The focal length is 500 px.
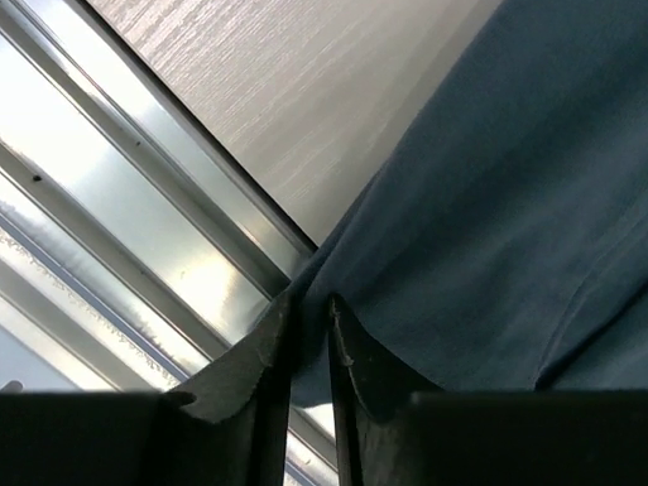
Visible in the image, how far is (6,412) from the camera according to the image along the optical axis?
33mm

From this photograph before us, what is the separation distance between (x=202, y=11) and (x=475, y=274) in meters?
0.105

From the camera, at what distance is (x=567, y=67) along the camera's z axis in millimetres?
127

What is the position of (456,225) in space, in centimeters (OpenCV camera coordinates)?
(3.8, -0.5, 14.2)

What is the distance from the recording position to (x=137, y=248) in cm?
14.7

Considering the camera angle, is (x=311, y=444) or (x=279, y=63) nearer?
(x=279, y=63)

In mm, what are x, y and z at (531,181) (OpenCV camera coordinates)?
(57, -17, 137)

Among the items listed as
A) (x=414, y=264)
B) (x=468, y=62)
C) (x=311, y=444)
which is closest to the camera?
(x=468, y=62)

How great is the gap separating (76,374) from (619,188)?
0.575 ft

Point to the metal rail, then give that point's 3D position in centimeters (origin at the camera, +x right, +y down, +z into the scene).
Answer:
[102,186], at (-6.3, -1.6, 14.0)

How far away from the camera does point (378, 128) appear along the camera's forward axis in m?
0.138

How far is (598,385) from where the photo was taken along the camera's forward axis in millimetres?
162

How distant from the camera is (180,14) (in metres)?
0.126

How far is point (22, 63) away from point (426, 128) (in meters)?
0.108

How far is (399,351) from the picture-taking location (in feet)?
0.516

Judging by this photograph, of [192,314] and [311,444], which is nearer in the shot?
[192,314]

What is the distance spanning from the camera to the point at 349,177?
0.470 ft

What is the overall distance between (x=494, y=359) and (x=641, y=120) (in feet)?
0.263
